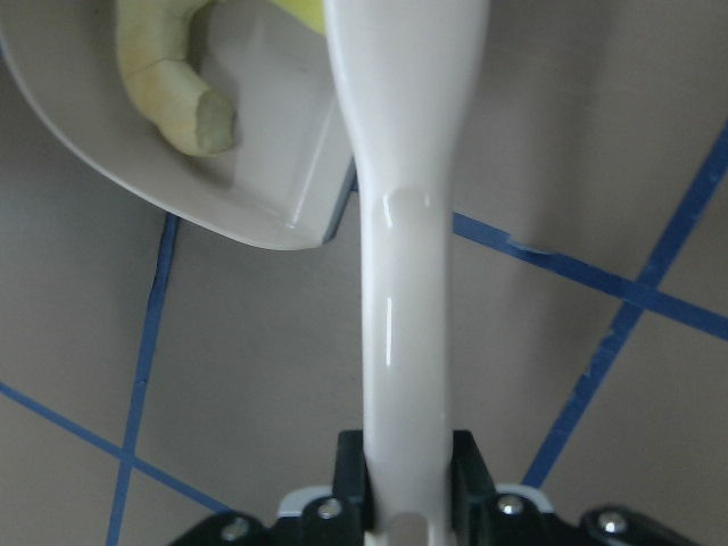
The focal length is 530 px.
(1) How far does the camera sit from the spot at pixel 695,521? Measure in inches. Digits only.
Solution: 10.1
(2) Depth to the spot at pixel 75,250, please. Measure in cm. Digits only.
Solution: 33.0
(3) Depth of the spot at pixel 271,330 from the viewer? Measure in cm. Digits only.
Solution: 30.1
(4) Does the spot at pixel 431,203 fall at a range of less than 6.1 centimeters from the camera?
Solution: no
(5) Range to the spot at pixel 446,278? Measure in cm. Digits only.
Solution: 13.9
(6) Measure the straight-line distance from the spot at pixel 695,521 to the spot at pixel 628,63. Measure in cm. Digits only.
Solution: 22.0
